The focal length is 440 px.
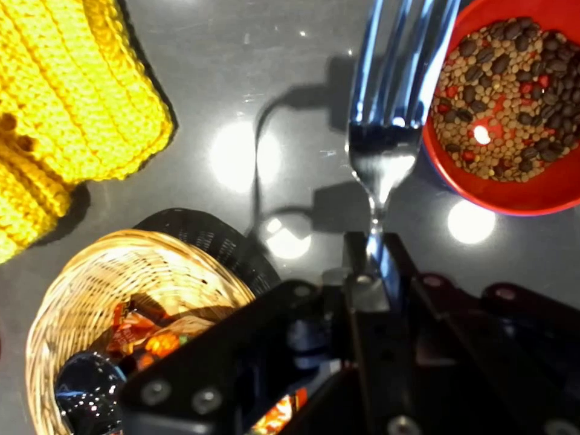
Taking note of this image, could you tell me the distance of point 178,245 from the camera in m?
0.262

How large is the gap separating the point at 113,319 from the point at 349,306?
0.803ft

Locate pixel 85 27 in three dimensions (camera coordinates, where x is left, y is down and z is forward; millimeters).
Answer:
(126, -117, 274)

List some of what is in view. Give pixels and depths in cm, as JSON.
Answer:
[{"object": "counter", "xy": [199, 66], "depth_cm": 31.5}, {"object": "fork", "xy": [382, 157], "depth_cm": 15.3}]

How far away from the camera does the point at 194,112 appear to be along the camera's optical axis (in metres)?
0.321

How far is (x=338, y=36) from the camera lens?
0.308 metres

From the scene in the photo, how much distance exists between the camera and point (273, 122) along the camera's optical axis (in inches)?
12.61

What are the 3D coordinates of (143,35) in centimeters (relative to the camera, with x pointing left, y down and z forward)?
(10.3, -12.7, 31.2)

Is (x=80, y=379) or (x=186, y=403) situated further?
(x=80, y=379)

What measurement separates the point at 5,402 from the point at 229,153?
11.05 inches

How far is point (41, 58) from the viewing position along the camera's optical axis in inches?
11.16

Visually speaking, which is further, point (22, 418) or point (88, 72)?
point (22, 418)

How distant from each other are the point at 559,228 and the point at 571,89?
0.100 metres

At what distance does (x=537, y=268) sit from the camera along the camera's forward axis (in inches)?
13.12

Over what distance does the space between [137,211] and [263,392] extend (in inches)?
10.12

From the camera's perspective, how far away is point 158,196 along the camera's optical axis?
332 millimetres

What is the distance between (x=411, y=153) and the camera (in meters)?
0.153

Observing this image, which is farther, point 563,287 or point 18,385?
point 18,385
